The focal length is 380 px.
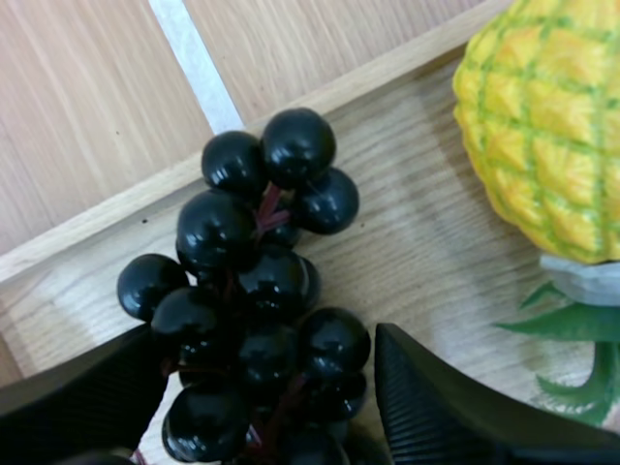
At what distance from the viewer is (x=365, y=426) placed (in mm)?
139

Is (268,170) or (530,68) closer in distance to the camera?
(530,68)

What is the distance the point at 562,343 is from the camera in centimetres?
12.9

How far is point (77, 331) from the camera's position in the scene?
0.151 meters

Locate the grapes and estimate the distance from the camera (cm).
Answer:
[255,290], 10.1 cm

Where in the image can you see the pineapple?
(548, 127)

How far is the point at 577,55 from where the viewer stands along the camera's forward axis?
7.1 cm

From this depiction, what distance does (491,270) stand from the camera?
0.129m

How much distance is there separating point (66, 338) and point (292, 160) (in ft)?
0.415

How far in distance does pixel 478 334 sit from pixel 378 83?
0.300 feet

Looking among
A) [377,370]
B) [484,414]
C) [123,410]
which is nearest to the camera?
[484,414]

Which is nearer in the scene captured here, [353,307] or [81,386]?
[81,386]

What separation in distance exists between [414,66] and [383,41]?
0.031 meters

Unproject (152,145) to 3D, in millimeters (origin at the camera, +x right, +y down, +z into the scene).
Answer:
(-64, -36, 149)

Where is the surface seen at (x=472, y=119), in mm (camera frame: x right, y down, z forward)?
(40, -29, 92)

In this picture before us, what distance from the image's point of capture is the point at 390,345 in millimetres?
103

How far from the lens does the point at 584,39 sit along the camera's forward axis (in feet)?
0.231

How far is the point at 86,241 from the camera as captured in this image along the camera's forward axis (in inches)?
5.44

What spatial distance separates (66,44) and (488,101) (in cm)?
16.0
